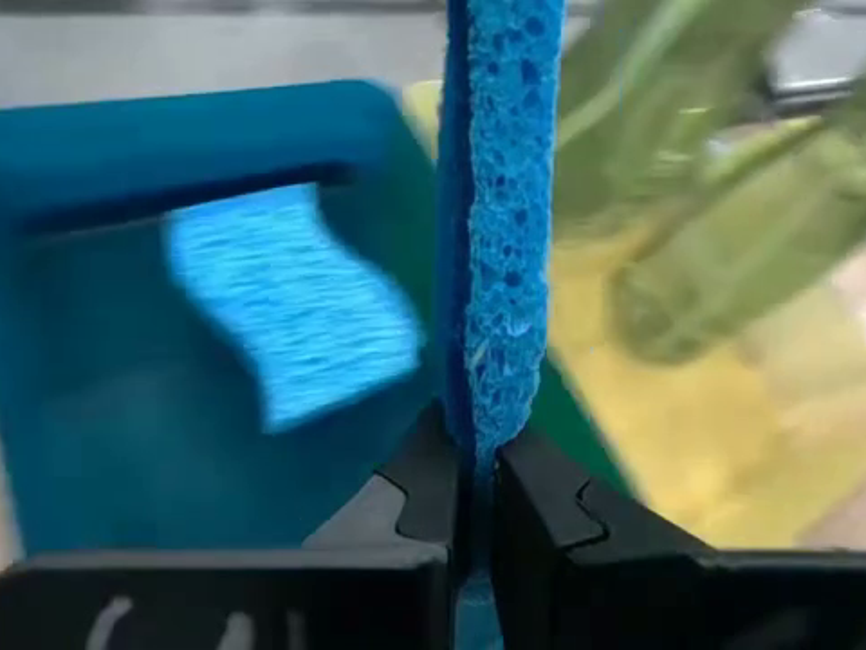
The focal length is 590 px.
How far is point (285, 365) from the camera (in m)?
0.223
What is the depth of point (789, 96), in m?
0.514
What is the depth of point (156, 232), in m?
0.276
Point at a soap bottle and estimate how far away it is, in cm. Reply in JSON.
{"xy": [780, 219], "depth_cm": 26.1}
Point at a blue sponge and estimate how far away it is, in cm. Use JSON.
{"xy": [278, 282], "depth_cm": 24.0}
